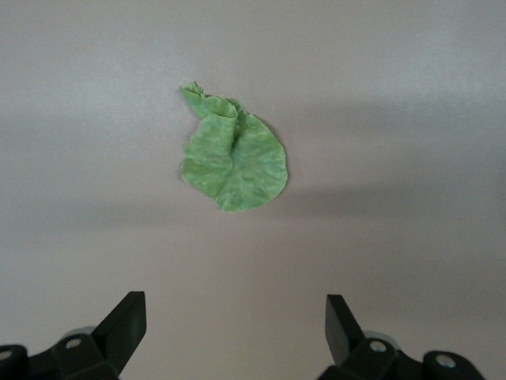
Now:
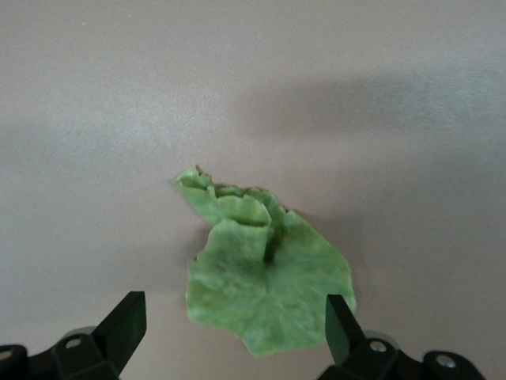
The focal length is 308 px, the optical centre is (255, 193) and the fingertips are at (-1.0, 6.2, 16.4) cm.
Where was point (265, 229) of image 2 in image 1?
[233, 119]
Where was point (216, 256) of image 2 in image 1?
[202, 139]
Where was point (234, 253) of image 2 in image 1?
[214, 136]
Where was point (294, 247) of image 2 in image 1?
[251, 135]
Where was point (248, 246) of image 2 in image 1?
[223, 131]
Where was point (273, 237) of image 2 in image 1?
[239, 132]
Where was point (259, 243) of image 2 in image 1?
[230, 129]
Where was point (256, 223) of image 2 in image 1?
[228, 116]
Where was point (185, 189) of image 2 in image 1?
[186, 93]
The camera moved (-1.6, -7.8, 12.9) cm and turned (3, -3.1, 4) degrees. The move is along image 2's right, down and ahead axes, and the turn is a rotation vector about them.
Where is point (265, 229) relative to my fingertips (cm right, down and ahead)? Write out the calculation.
In image 1: (233, 119)
Lens distortion: small
With the camera's turn undone = (233, 119) rotated by (-3, 3.1, -4) degrees = (245, 137)
Disparity in y = 137 - 229 = -92 px
Pixels from centre = 137 - 193 = -56 px
Depth = (focal length * move down - pixels from centre * move ahead) / disparity = (308 * (-7.8) - (-56) * 12.9) / (-92) = (-2402.4 - (-722.4)) / (-92) = -1680 / (-92) = 18.3 cm
Right of the camera = (x - centre x) * depth / focal length = (265 - 255) * 18.3 / 308 = 0.6 cm
Down from the camera = (y - centre y) * depth / focal length = (229 - 193) * 18.3 / 308 = 2.1 cm
From the fingertips = (right, down, depth) - fingertips = (0.6, 2.1, 18.3) - (-1.0, 6.2, 16.4) = (1.6, -4.1, 1.9) cm
Would closing now pinch that exact spot? no
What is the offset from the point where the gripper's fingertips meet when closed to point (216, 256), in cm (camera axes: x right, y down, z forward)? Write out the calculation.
In image 1: (202, 139)
Lens distortion: small
With the camera's turn undone = (202, 139) rotated by (-3, 3.1, -4) degrees = (216, 159)
Disparity in y = 159 - 256 = -97 px
Pixels from centre = 159 - 193 = -34 px
Depth = (focal length * move down - pixels from centre * move ahead) / disparity = (308 * (-7.8) - (-34) * 12.9) / (-97) = (-2402.4 - (-438.6)) / (-97) = -1963.8 / (-97) = 20.2 cm
Right of the camera = (x - centre x) * depth / focal length = (216 - 255) * 20.2 / 308 = -2.6 cm
Down from the camera = (y - centre y) * depth / focal length = (256 - 193) * 20.2 / 308 = 4.1 cm
From the fingertips = (right, down, depth) - fingertips = (-2.6, 4.1, 20.2) - (-1.0, 6.2, 16.4) = (-1.6, -2.1, 3.8) cm
Would closing now pinch that exact spot? no
